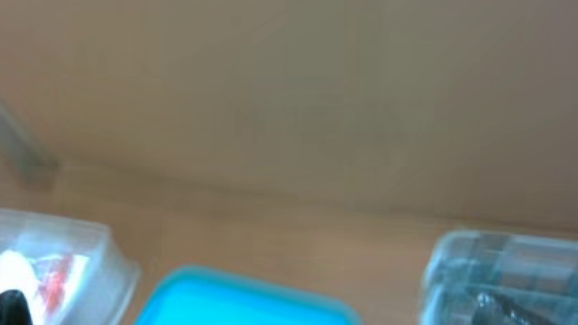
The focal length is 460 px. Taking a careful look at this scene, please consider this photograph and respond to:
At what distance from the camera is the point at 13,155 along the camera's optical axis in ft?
3.416

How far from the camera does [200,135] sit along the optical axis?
0.700 metres

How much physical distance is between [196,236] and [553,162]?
0.506 meters

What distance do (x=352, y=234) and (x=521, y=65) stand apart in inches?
12.91

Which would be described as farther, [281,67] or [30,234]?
[30,234]

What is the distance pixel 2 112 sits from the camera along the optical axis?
0.928m

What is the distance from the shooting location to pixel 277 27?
0.509 m

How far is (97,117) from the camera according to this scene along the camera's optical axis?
776 mm

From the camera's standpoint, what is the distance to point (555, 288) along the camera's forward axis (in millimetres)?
507

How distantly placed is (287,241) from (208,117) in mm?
221

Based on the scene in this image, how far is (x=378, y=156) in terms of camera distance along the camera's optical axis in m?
0.603

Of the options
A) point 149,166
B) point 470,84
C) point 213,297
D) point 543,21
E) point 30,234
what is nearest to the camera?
point 543,21

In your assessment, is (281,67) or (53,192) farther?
(53,192)

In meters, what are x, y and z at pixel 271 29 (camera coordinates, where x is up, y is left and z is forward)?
(0.150, 0.020, 0.512)

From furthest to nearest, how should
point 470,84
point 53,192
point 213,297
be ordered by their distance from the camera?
1. point 53,192
2. point 213,297
3. point 470,84

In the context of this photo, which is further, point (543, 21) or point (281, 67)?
point (281, 67)

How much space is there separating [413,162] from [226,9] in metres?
0.295

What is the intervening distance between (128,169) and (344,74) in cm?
52.3

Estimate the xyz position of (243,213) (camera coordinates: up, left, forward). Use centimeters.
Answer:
(-8.4, 7.7, 76.4)

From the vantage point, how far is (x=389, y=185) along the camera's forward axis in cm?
63.7

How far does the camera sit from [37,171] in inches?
40.23

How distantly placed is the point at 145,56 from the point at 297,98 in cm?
22.1

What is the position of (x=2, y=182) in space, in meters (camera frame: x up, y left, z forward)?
(-0.047, 0.665, 1.011)
